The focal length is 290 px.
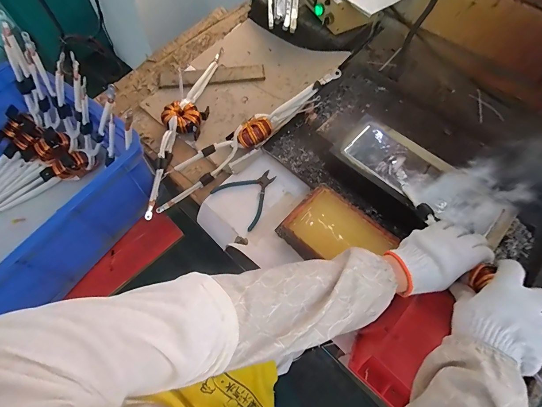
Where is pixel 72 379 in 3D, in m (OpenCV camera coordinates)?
(-0.118, 0.104, 0.168)

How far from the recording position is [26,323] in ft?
0.556

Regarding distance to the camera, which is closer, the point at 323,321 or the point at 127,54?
the point at 323,321

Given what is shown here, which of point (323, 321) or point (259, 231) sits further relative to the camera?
point (259, 231)

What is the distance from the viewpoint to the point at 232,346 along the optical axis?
267mm

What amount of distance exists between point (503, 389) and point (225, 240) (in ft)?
1.559

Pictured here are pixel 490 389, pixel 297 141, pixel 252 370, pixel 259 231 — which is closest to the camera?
pixel 490 389

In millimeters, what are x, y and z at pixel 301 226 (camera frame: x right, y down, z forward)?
(56, 45, 564)

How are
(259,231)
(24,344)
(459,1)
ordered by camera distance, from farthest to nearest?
(459,1)
(259,231)
(24,344)

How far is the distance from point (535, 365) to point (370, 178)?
1.210 ft

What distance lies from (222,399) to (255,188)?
1.315 ft

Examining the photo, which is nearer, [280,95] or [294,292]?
[294,292]

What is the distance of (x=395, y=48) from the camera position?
35.67 inches

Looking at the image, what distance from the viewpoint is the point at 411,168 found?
0.608 m

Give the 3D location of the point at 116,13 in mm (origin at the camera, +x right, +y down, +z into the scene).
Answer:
(-698, -857, 1290)

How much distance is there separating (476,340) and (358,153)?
0.392 metres

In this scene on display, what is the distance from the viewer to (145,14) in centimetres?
130.7

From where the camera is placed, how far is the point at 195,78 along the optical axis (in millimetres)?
829

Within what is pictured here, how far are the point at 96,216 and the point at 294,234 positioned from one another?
395mm

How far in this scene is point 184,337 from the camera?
0.230 metres

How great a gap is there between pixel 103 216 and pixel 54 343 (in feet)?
1.562

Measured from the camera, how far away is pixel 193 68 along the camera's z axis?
2.845ft

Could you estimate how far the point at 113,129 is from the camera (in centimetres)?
58.4
